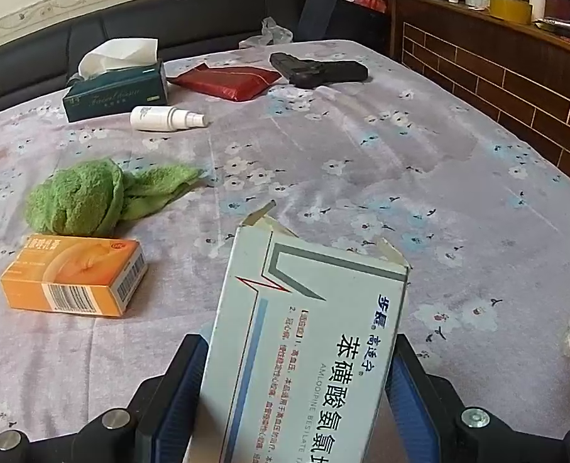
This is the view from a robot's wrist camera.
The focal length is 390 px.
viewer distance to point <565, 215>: 265 mm.
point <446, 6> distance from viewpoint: 848 mm.
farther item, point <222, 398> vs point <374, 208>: Point <374, 208>.
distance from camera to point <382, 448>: 149 mm.
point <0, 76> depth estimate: 1208 mm.
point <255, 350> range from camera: 96 mm.
